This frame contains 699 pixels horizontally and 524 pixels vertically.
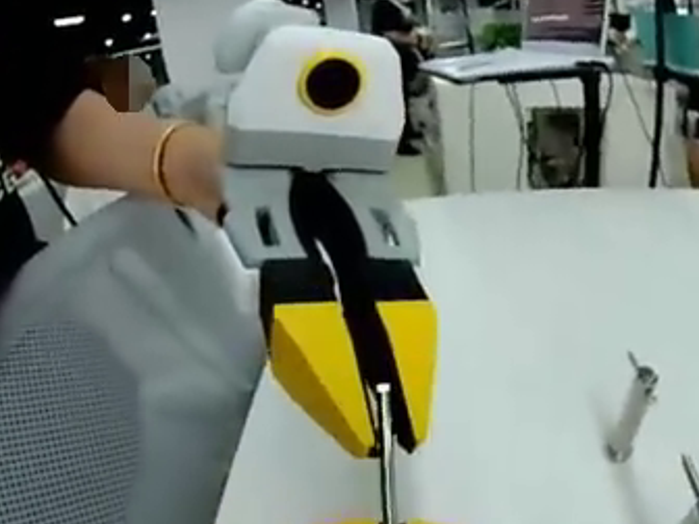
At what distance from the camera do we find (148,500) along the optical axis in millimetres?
249

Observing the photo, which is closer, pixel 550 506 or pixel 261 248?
pixel 261 248

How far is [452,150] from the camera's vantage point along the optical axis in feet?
6.707

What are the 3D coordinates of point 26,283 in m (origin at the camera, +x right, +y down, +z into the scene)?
(-0.204, 0.005, 0.224)

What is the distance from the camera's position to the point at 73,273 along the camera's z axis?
0.256 m

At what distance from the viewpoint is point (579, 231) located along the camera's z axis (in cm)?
44.1

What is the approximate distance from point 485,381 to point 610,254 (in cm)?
22.4

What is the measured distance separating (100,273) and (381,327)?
23.4 centimetres

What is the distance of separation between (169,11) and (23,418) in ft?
14.486

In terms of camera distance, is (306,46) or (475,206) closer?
(306,46)

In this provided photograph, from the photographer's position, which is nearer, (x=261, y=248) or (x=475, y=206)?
(x=261, y=248)

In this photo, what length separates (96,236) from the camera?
277mm

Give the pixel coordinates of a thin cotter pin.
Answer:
(383,464)

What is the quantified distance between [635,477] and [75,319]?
1.164 feet

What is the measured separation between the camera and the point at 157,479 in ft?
0.868

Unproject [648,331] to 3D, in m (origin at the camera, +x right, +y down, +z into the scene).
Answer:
(0.232, 0.046, 0.284)

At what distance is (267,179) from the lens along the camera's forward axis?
0.182 m

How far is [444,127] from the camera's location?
6.560 ft
